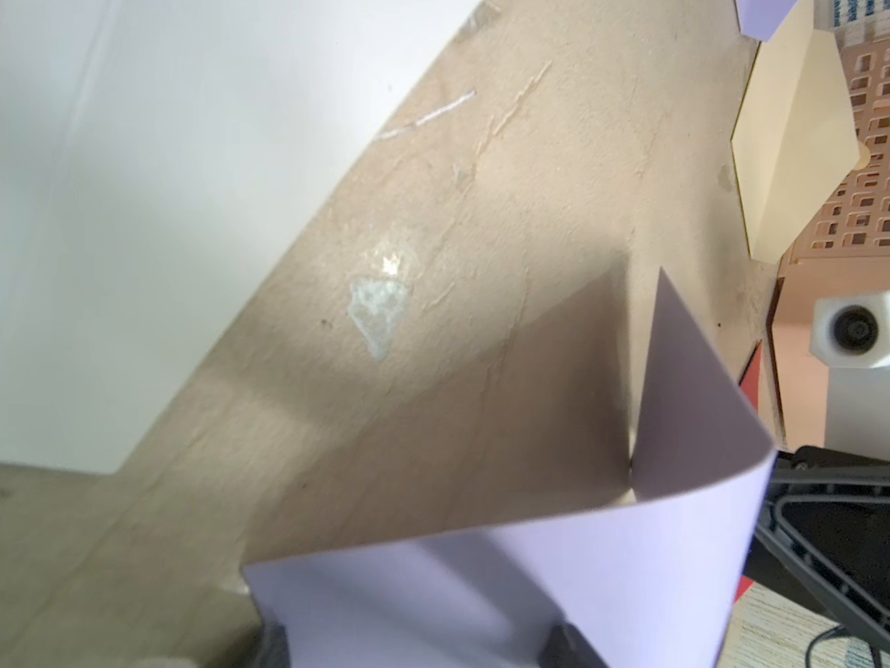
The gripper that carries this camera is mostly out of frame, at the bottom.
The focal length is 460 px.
Prompt: Relative move from jaws to the lilac envelope near 449,613? Give it in metres. Round it.
Response: Right 0.01 m, up 0.01 m, back 0.00 m

